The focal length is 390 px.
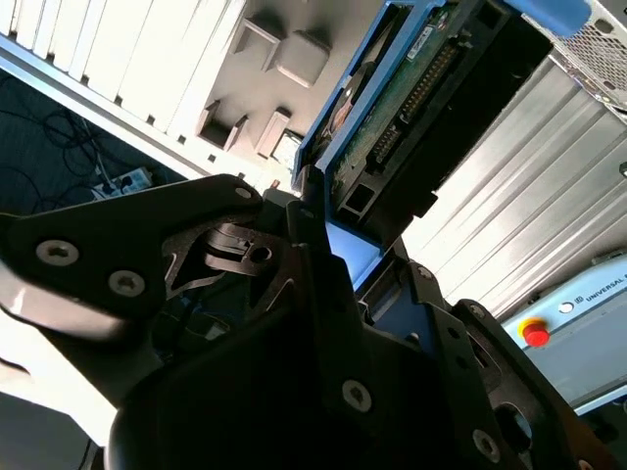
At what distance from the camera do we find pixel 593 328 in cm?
50.3

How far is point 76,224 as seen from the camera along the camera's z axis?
0.243 ft

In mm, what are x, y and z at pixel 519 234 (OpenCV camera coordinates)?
(260, 3, 482)

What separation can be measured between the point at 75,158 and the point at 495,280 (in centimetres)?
140.9

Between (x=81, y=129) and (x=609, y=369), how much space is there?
1.528 meters

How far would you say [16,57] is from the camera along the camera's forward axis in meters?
0.418

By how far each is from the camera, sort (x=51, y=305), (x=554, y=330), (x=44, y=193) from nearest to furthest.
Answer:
1. (x=51, y=305)
2. (x=554, y=330)
3. (x=44, y=193)

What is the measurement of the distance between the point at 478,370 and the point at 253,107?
0.382 metres

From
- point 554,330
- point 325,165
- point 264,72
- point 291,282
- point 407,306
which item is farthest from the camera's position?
point 554,330

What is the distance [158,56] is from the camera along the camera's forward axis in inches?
16.03

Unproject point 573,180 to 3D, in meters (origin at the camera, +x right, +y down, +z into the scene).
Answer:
(0.302, -0.060, 0.443)

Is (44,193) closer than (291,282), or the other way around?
(291,282)

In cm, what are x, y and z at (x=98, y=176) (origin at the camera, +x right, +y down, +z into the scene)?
(-77.2, -20.2, 138.9)

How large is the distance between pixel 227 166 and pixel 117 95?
0.145 metres

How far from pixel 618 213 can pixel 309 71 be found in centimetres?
42.5

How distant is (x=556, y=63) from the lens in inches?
14.72

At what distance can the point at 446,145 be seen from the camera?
0.385ft

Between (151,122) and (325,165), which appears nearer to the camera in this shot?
(325,165)

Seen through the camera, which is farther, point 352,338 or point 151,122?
point 151,122

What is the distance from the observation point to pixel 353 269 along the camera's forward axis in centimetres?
13.8

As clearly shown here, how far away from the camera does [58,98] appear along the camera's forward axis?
1.425 ft

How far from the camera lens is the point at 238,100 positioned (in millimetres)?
415

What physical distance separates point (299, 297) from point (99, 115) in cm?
45.4
